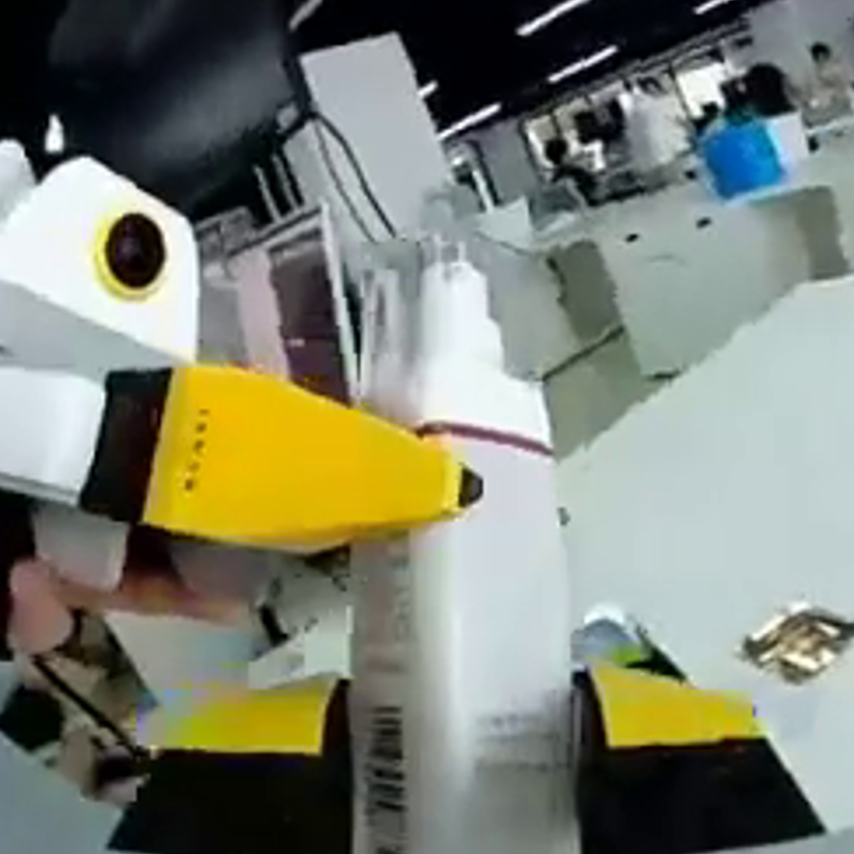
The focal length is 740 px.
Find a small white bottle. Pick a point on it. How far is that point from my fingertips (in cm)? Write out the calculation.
Where the fingertips would meet: pixel (526, 653), depth ≈ 12.8 cm
Small white bottle: pixel (460, 649), depth ≈ 9.7 cm
Forward = object depth - fingertip depth = 9.7 - 12.8 = -3.1 cm
Right of the fingertips ≈ -1.2 cm
Down from the fingertips ≈ -1.4 cm
Total distance = √(forward² + right² + down²) = √((-3.1)² + (-1.2)² + (-1.4)²) = 3.6 cm
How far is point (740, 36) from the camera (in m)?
5.124
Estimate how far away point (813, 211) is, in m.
2.755
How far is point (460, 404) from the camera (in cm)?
11.2
